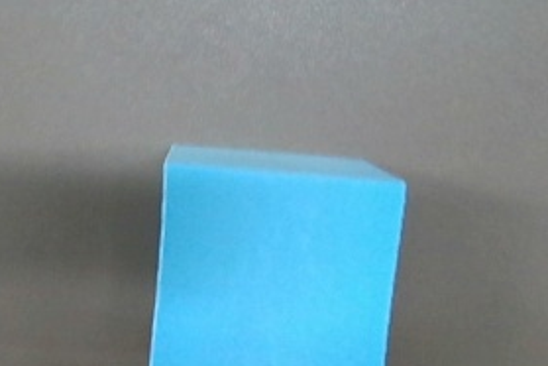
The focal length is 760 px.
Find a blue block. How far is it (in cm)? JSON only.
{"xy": [277, 250], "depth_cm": 18.7}
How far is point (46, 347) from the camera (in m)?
0.25
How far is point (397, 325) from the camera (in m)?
0.25
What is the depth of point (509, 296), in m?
0.25
